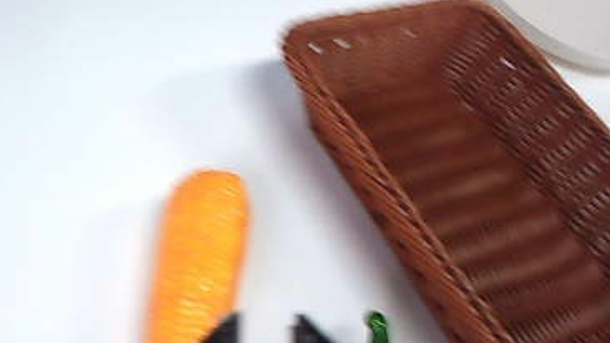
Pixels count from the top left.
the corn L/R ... left
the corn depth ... 37 cm
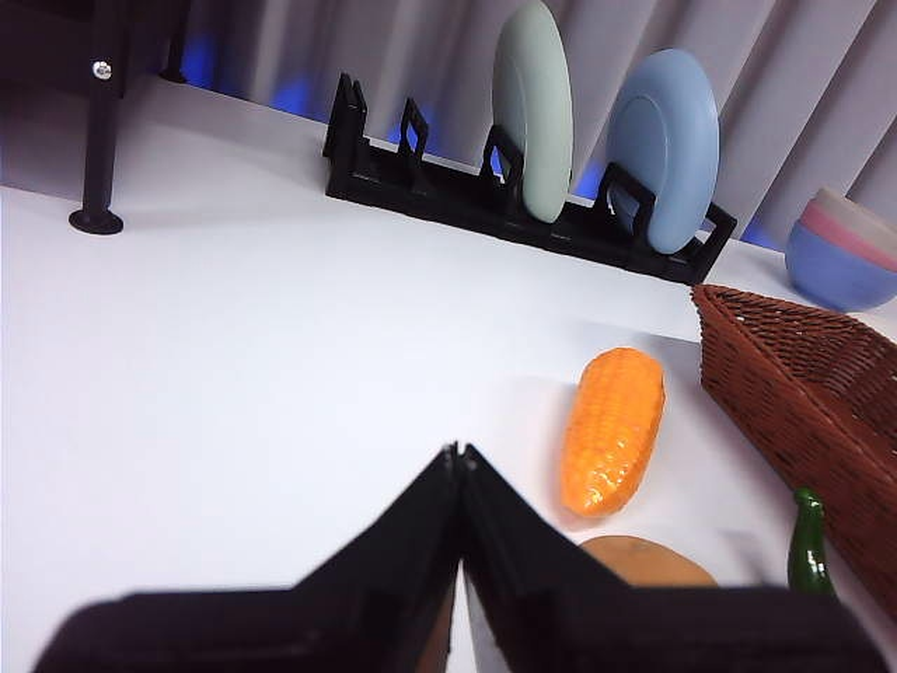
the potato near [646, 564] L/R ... right
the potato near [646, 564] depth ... 21 cm
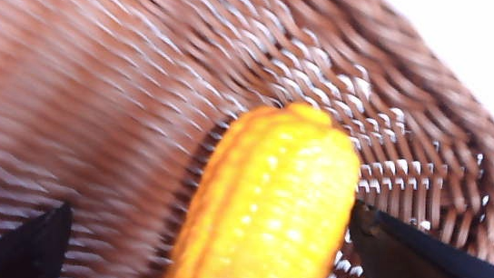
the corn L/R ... right
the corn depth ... 9 cm
